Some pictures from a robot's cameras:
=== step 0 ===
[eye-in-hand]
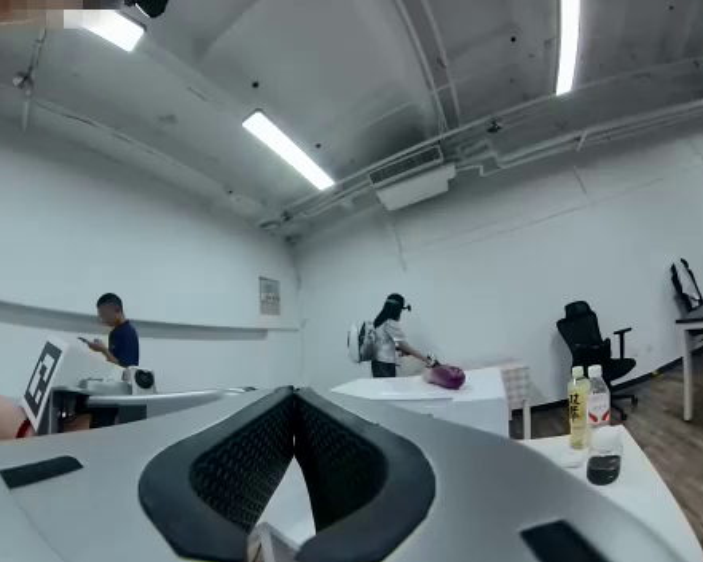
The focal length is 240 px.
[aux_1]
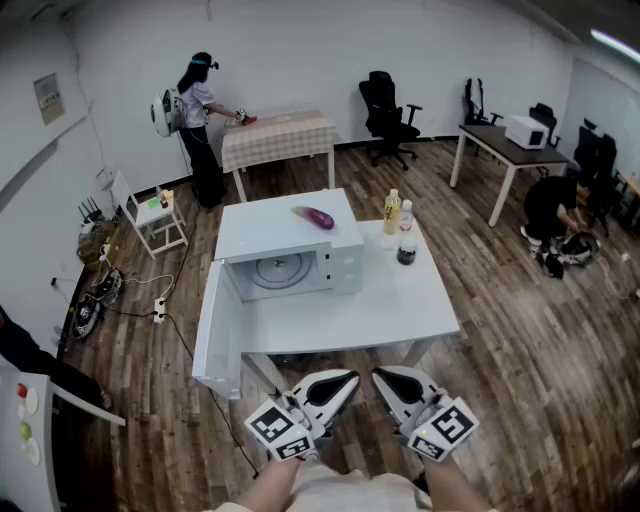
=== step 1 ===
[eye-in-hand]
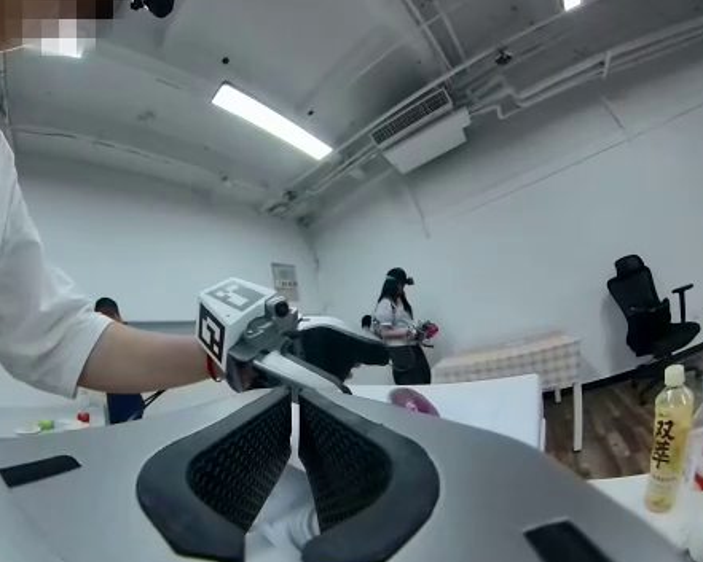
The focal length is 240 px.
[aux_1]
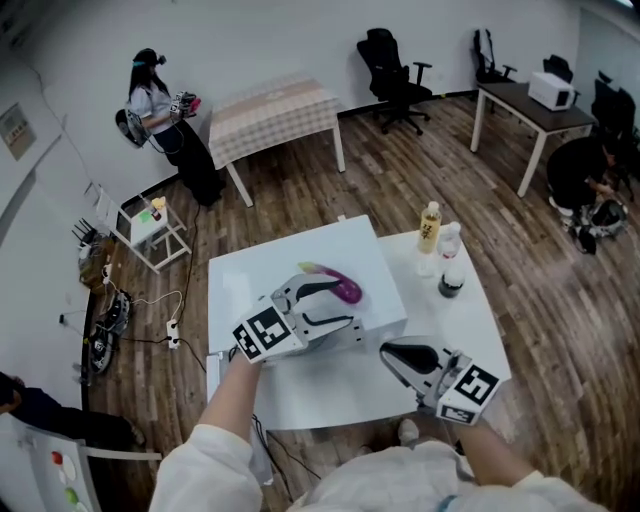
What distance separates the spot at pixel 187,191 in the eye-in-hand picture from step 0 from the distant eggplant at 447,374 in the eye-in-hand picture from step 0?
roughly 3.14m
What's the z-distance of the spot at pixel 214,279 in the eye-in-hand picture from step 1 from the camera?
roughly 2.39m
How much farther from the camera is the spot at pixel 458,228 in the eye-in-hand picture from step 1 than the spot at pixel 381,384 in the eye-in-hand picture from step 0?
2.01m
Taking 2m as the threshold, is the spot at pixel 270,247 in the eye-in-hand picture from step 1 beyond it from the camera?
yes
